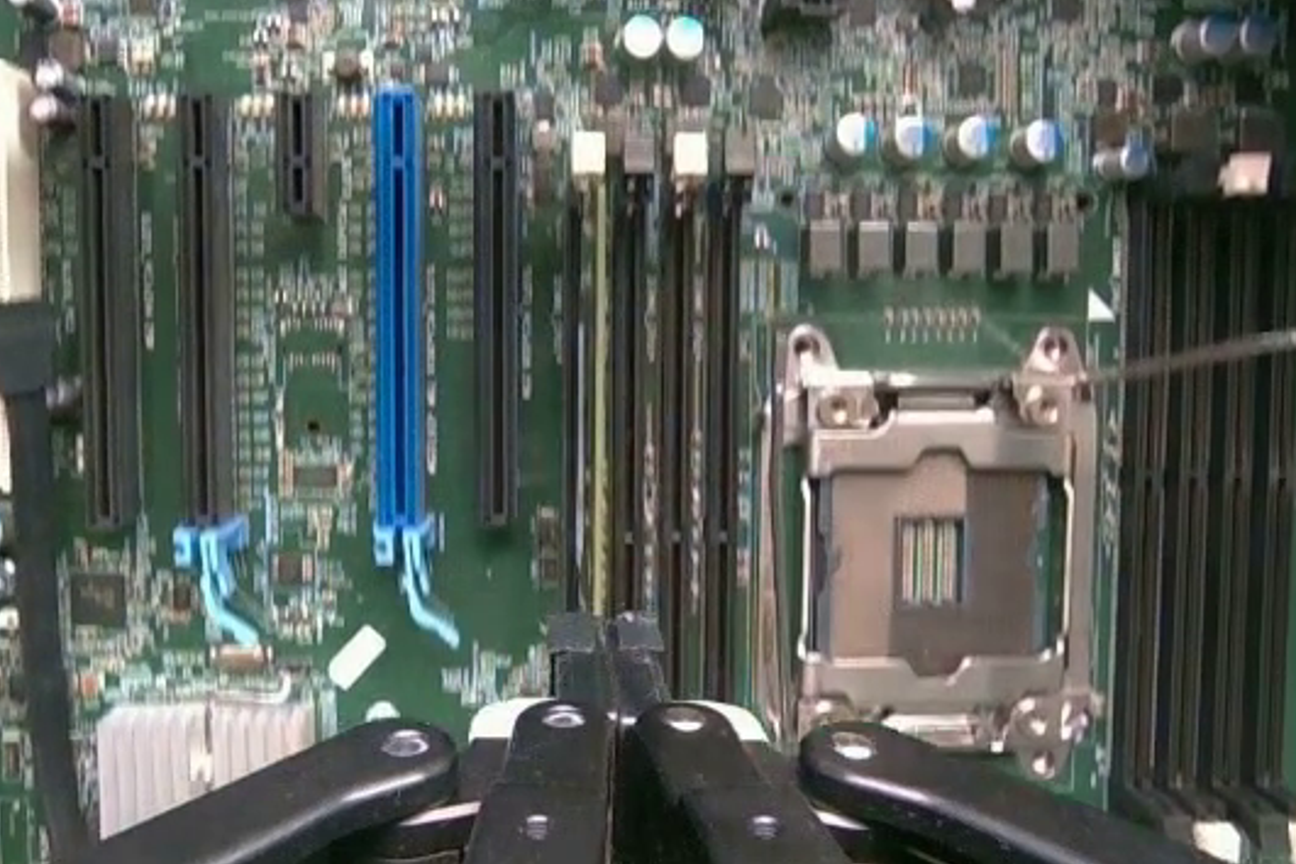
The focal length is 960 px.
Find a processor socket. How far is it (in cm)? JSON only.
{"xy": [945, 479], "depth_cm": 21.0}
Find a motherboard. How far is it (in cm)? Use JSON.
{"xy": [604, 252], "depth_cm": 20.1}
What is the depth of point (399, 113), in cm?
19.8
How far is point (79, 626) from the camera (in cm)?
20.8
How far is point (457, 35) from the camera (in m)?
0.205
